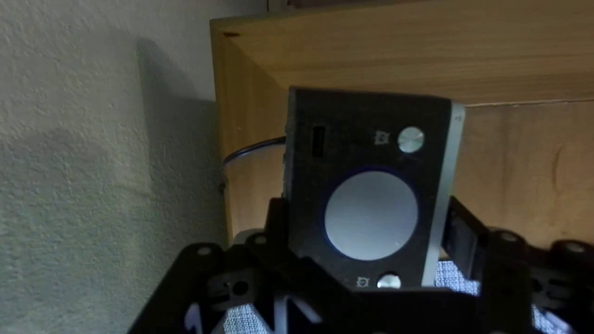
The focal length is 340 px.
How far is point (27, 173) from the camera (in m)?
0.207
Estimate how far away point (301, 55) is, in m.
0.272
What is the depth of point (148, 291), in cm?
31.8
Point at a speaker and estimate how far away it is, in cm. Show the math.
Pixel: (371, 214)
Edge pixels: (283, 186), (449, 196)
Apparent size = √((449 − 283)² + (196 − 186)²) = 166 px
Real size ≈ 6.9 cm
Distance = focal length × real size / apparent size = 340 × 6.9 / 166 = 14.1 cm
